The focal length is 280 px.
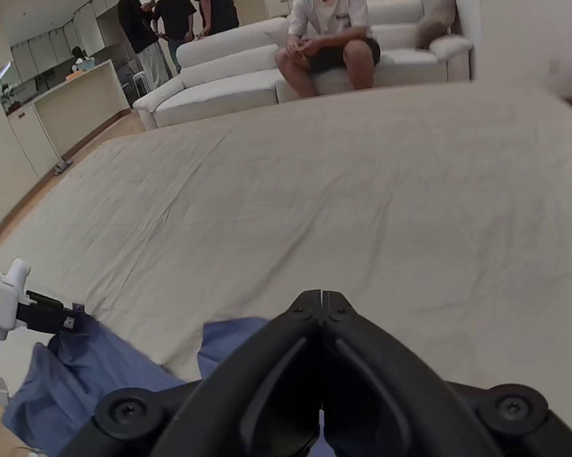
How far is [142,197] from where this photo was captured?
0.68m

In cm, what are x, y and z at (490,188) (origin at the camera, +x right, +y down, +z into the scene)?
(34.2, -5.4, 38.5)

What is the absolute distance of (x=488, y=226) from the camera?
33.9 cm

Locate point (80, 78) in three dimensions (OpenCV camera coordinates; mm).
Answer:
(-3163, -2018, 3068)

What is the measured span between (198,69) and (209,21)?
0.50 meters

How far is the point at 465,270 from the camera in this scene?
1.019 feet

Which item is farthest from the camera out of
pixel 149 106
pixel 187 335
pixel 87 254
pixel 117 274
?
pixel 149 106

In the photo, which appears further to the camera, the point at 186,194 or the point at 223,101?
the point at 223,101

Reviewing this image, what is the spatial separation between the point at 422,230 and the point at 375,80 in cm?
152.7

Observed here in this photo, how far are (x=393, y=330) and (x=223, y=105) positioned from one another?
2027 mm

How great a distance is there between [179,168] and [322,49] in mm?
1114

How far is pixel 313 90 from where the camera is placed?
1.61 m

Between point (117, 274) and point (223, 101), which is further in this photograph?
point (223, 101)

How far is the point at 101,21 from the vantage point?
3.78 m

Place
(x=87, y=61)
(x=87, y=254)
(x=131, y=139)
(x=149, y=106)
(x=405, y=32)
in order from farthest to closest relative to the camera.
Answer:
(x=87, y=61) > (x=149, y=106) > (x=405, y=32) > (x=131, y=139) > (x=87, y=254)

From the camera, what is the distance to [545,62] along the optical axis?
1.00 m

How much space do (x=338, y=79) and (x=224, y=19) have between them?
5.054ft

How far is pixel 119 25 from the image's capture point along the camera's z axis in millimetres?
4155

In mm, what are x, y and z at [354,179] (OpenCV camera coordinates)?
(127, -89, 506)

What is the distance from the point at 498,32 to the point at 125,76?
5.71 meters

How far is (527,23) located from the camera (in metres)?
0.88

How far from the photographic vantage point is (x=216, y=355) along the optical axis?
0.33 metres
